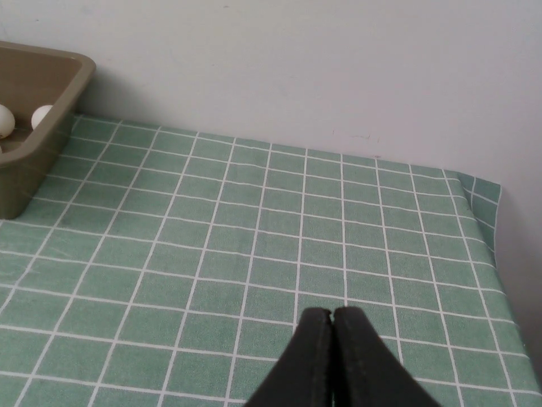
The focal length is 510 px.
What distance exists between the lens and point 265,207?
22.99 inches

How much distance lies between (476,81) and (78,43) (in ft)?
1.565

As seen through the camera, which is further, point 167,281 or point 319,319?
point 167,281

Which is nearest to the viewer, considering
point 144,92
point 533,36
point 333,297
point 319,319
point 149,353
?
point 319,319

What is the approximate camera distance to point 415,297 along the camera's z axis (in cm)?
50.0

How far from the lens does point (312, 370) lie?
8.6 centimetres

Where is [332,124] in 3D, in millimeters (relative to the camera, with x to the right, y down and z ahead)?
(80, -103, 667)

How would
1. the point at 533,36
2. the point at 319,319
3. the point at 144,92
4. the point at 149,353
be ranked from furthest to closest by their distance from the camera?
1. the point at 144,92
2. the point at 533,36
3. the point at 149,353
4. the point at 319,319

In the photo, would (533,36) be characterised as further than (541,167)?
No

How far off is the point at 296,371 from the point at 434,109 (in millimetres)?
607

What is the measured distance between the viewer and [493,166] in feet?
2.240

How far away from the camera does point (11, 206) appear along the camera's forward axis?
1.674 ft

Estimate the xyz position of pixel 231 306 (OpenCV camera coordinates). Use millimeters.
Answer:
(-35, 93, 468)

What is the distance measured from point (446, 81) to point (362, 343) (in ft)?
1.910

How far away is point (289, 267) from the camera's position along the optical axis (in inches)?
20.24

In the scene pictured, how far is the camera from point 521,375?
1.441ft

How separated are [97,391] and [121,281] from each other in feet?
0.361

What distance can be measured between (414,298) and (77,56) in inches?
18.05

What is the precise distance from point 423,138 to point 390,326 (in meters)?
0.297

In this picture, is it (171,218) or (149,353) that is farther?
(171,218)

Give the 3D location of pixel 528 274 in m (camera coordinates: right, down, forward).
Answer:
(0.421, 0.116, 0.806)

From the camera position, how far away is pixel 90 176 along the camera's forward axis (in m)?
0.593

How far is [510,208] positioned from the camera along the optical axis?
2.380 ft
